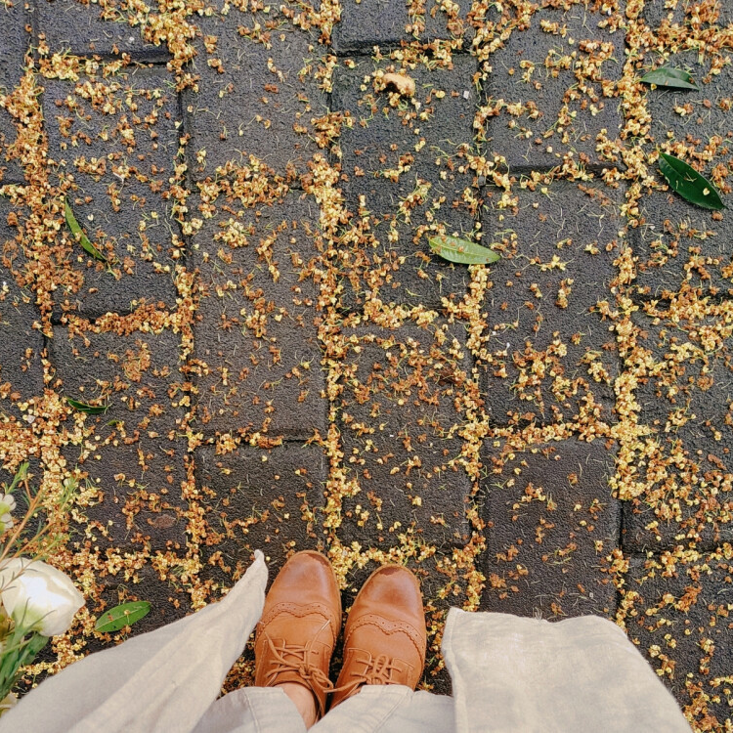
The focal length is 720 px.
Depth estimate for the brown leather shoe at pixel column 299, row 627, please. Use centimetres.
~69.6 centimetres

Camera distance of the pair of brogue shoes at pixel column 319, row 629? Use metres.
~0.695 metres

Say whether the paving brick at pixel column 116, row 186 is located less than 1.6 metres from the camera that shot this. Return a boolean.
true

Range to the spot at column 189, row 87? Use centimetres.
~69.1 centimetres

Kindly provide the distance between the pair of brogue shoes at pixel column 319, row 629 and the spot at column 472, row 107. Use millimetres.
~519 millimetres

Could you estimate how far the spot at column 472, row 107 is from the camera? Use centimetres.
~68.9 centimetres

